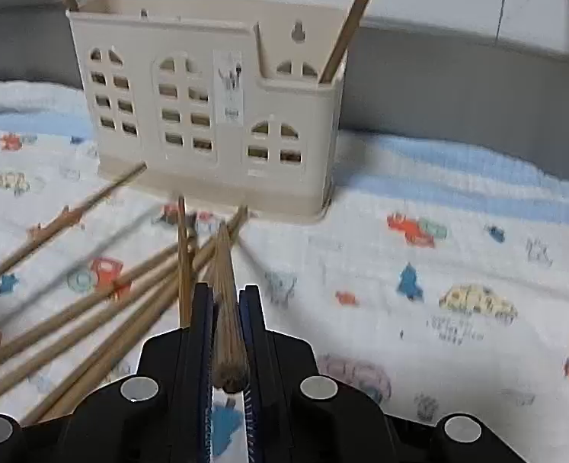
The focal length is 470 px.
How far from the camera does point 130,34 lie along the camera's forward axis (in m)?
0.272

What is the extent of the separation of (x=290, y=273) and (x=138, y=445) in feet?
0.768

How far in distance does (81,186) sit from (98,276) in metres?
0.108

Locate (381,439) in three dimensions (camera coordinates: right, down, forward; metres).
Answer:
(0.017, 0.035, 0.072)

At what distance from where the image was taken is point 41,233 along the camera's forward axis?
31.6 centimetres

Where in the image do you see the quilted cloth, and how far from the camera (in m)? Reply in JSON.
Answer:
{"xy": [526, 273], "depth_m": 0.310}

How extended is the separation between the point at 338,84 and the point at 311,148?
0.046 m

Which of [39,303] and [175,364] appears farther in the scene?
[39,303]

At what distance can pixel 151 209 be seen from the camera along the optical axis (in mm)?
343

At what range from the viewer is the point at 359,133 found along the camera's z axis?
1.387ft

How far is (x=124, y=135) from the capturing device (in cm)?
33.6

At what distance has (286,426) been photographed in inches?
3.10

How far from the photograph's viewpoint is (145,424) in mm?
75

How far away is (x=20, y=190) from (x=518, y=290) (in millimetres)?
397

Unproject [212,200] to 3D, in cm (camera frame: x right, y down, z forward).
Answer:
(-5.4, -2.3, 34.7)

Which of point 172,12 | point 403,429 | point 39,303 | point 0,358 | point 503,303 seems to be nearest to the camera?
point 403,429

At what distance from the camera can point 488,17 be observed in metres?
0.358

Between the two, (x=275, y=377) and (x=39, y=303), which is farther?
(x=39, y=303)
